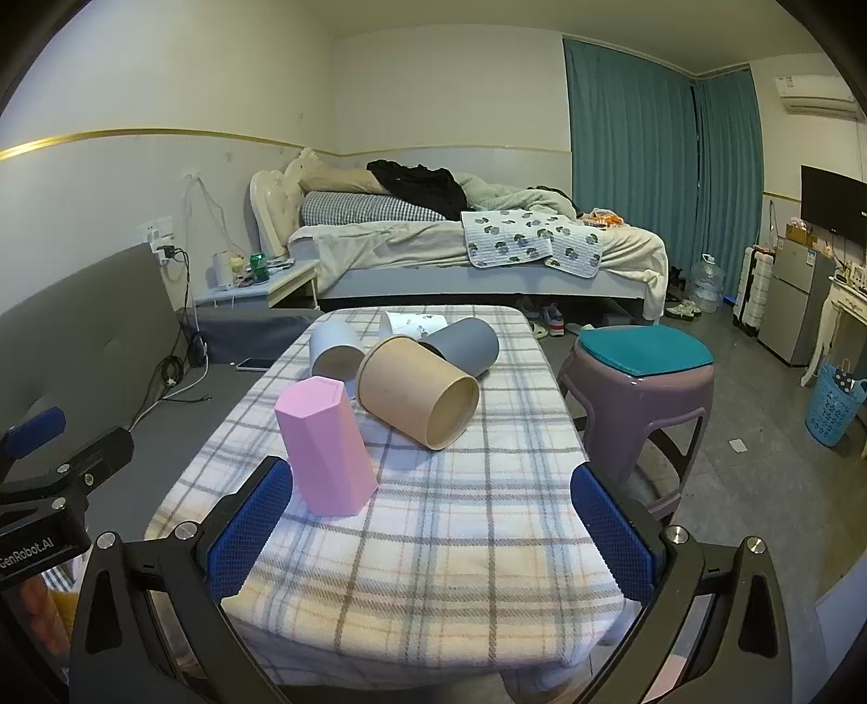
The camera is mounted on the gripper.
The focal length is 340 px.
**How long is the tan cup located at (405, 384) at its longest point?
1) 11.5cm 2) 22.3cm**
1

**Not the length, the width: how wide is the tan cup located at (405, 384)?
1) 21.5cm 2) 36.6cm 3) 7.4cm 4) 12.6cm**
3

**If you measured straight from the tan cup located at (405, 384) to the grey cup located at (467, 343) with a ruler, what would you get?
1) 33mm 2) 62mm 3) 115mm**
3

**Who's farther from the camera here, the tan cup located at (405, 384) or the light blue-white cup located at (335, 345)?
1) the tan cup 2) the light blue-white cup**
2

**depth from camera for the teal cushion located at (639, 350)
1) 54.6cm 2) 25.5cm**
1

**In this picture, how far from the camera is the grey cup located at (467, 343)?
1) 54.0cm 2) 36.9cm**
2

